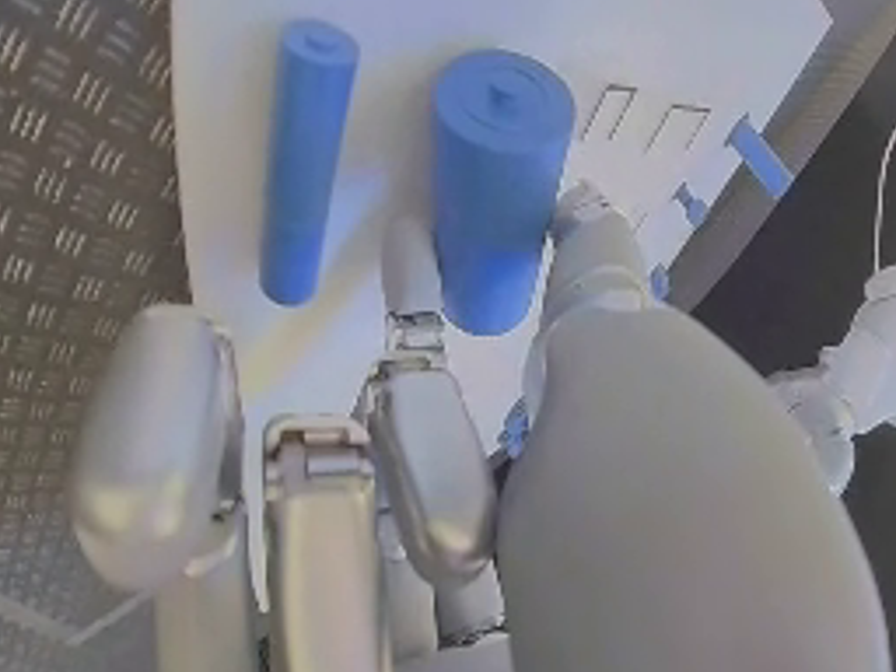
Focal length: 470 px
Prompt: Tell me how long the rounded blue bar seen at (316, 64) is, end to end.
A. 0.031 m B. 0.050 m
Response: B.

